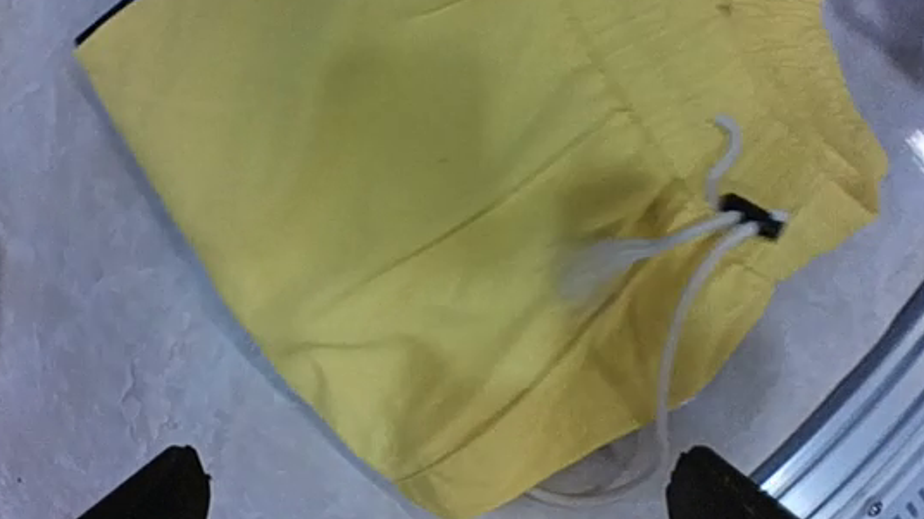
With col = int(2 * x / width), which index would the white drawstring at 605,259 get, column 1 or column 0?
[A] column 1
[B] column 0
Answer: [A]
If a pan meant to centre the white drawstring at 605,259 went the wrong way, which edge of the view would the white drawstring at 605,259 drift toward, right or left?
[A] right
[B] left
Answer: [A]
